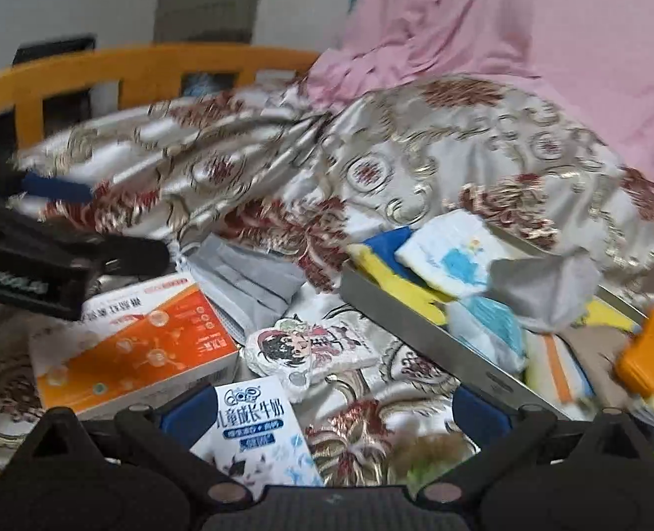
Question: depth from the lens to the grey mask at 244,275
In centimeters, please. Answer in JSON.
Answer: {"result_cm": 27.7}

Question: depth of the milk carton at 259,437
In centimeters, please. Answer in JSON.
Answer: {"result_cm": 18.6}

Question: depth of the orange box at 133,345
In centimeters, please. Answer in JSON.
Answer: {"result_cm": 19.0}

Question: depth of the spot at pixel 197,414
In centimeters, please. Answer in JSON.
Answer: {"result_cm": 10.3}

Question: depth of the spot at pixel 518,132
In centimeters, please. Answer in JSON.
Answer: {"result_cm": 50.0}

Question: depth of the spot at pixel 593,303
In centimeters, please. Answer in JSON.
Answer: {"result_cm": 36.0}

